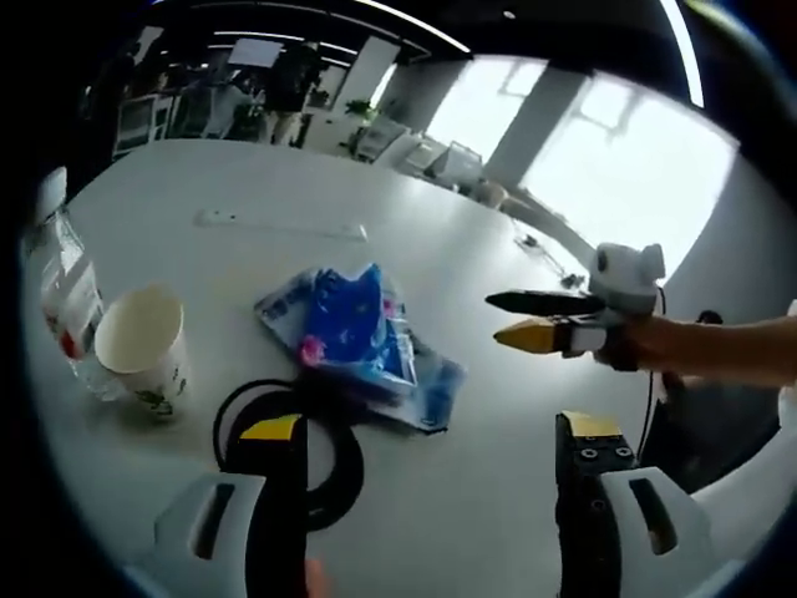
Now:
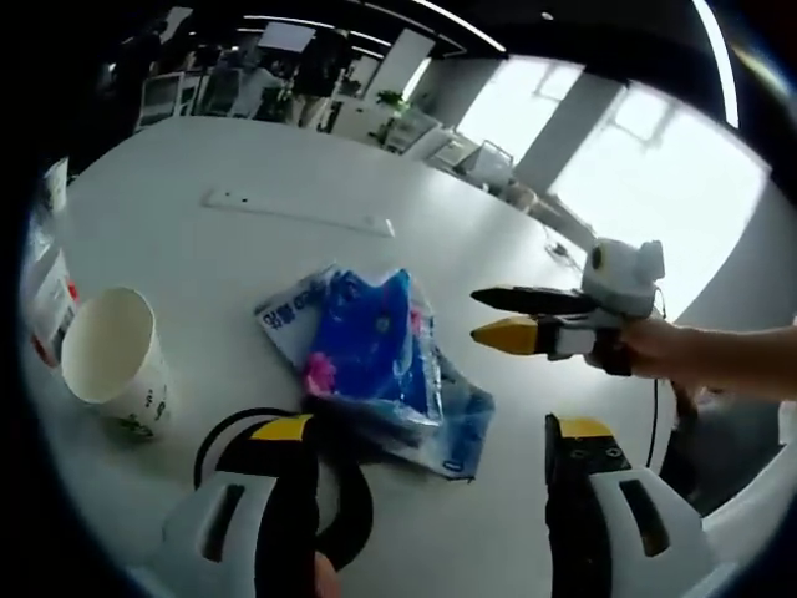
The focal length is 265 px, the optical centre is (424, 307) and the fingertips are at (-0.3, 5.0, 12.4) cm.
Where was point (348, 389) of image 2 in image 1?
[335, 361]
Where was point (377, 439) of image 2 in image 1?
[363, 399]
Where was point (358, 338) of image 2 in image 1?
[341, 322]
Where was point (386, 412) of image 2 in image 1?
[368, 378]
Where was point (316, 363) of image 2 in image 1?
[308, 343]
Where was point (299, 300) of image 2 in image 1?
[290, 296]
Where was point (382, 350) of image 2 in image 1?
[361, 330]
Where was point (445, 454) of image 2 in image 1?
[421, 412]
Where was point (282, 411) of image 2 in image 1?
[282, 382]
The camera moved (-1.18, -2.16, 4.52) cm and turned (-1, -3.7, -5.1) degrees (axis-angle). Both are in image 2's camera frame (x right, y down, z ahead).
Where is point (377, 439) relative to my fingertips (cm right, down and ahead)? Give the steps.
In image 1: (363, 399)
Lens distortion: too large to triangulate
Depth ≈ 16.3 cm
Right of the camera ≈ -3.2 cm
Down from the camera ≈ 9.0 cm
From the fingertips = (right, down, depth) - fingertips = (-3.2, 9.0, 16.3) - (-0.3, 5.0, 12.4) = (-2.9, 4.0, 3.9) cm
Between the fingers? no
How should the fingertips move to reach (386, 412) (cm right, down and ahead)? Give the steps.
In image 1: (368, 378)
Lens distortion: too large to triangulate
Depth ≈ 15.5 cm
Right of the camera ≈ -2.4 cm
Down from the camera ≈ 6.6 cm
From the fingertips = (right, down, depth) - fingertips = (-2.4, 6.6, 15.5) - (-0.3, 5.0, 12.4) = (-2.1, 1.6, 3.1) cm
Between the fingers? no
